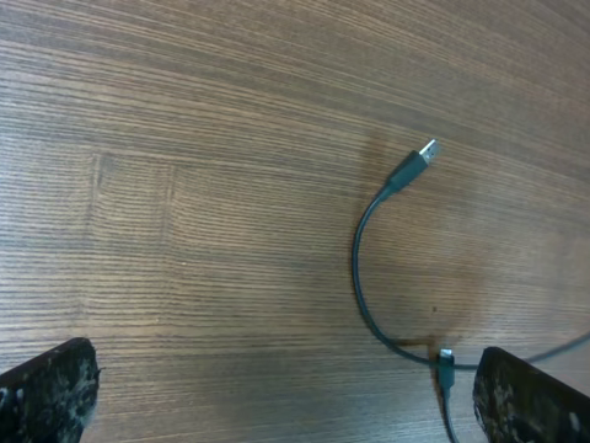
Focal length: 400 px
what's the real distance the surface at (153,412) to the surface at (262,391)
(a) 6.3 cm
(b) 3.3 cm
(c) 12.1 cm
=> (a)
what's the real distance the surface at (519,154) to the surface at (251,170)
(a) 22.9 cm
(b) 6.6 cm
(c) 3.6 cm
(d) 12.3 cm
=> (a)
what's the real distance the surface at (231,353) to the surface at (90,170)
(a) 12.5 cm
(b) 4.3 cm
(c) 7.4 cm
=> (a)
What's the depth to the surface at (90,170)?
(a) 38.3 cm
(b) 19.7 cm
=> (b)
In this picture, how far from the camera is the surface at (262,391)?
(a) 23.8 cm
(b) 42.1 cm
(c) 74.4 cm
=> (a)
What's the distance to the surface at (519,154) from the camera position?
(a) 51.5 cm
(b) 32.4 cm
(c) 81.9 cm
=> (b)
